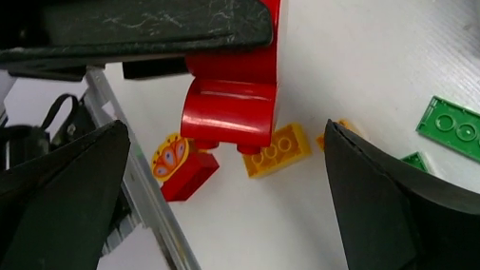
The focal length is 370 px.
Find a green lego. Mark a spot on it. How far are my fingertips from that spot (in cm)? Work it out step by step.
Where the fingertips would meet: pixel (225, 130), depth ~ 14.9 cm
Green lego: pixel (466, 131), depth ~ 27.9 cm
Ahead = object depth - fingertip depth = 27.9 - 14.9 = 13.0 cm
Right of the fingertips ~ 17.6 cm
Down from the fingertips ~ 1.6 cm
Distance = sqrt(ahead**2 + right**2 + down**2) = sqrt(13.0**2 + 17.6**2 + 1.6**2) = 21.9 cm
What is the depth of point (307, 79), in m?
0.372
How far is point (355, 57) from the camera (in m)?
0.348
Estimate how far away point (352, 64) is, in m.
0.348
